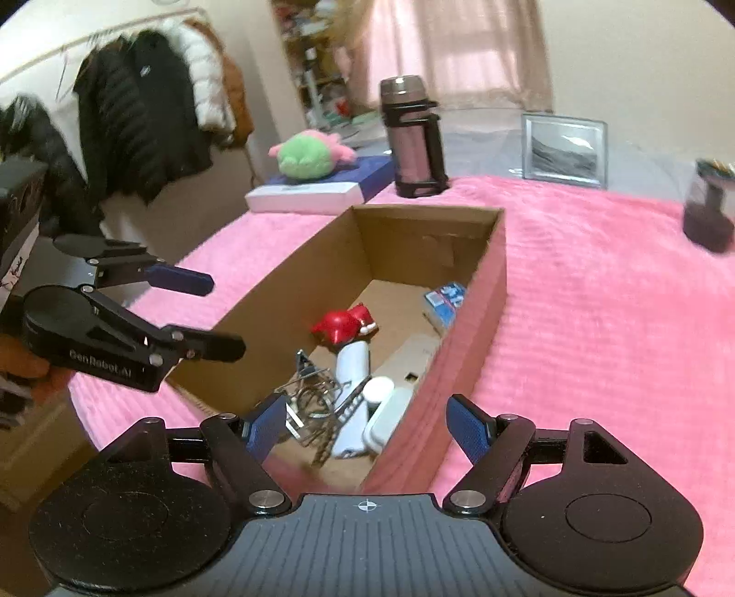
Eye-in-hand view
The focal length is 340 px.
Estimate how far the spot at pixel 408,119 lies from the spot at pixel 152,346 in the physical scene. -> 67.7cm
Distance from the spot at pixel 114,203 to the spot at pixel 323,47? -> 138.7cm
Okay, the spot at pixel 323,47 versus the spot at pixel 408,119: which one's closer to the camera? -> The spot at pixel 408,119
From this vantage point, how far off is the spot at pixel 114,203? -> 118.4cm
How far off is the spot at pixel 463,547 from whoever took this picture? -> 4.4cm
